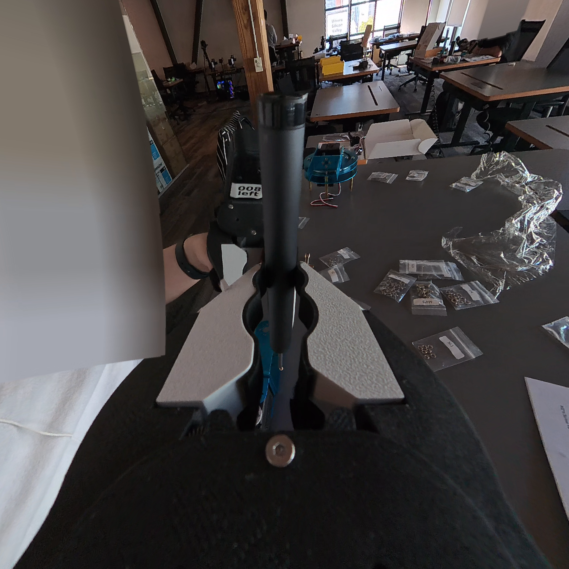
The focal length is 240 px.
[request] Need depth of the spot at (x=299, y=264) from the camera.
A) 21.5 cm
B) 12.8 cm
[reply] B
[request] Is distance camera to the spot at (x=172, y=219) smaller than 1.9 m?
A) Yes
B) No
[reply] B
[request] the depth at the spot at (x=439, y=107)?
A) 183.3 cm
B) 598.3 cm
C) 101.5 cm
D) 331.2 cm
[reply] D
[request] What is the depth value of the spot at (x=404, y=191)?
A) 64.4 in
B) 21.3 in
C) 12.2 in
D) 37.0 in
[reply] B
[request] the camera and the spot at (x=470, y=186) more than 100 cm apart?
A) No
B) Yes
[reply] A
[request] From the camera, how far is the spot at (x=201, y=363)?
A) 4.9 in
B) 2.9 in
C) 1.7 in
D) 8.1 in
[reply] B
